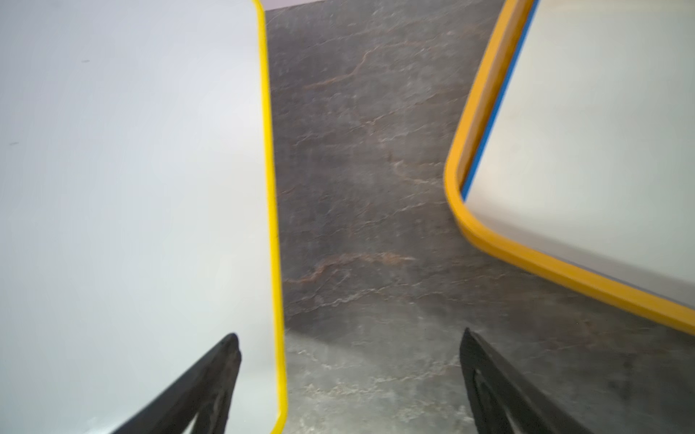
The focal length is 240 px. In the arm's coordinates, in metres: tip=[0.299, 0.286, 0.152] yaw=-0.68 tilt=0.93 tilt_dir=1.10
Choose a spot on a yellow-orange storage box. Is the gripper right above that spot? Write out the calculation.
Yellow-orange storage box: pixel (489, 233)
Where the gripper would land: (392, 340)
Error right in the picture ≈ 0.077 m
Error up in the picture ≈ 0.062 m
Picture right, in the arm's axes = (cos(yaw), sin(yaw)) = (cos(-0.68), sin(-0.68)) = (0.778, -0.629)
Picture up, in the arm's axes = (-sin(yaw), cos(yaw)) = (0.629, 0.778)
Move = error right × picture right + error up × picture up = 0.077 × (0.778, -0.629) + 0.062 × (0.629, 0.778) = (0.099, 0.000) m
Goal = tip + move = (0.299, 0.286) + (0.099, 0.000) = (0.398, 0.286) m
Length of the move = √(0.099² + 0.000²) = 0.099 m
Lined up (within 0.02 m)? 0.099 ≥ 0.02, so no
